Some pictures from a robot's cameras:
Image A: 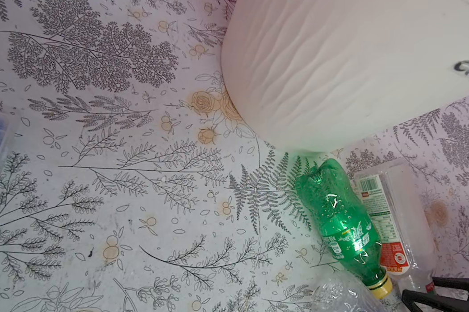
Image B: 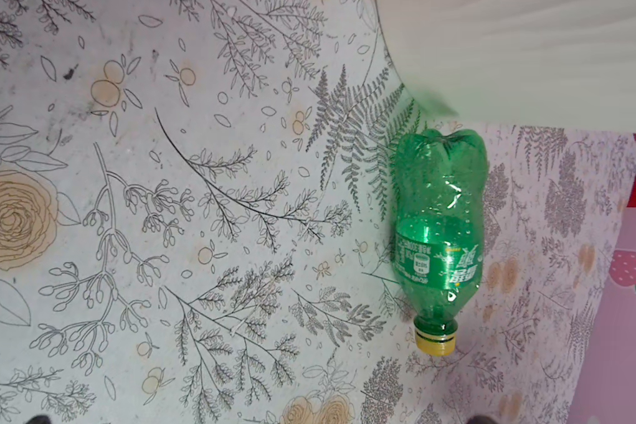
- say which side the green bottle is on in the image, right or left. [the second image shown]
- Right
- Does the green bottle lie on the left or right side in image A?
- Right
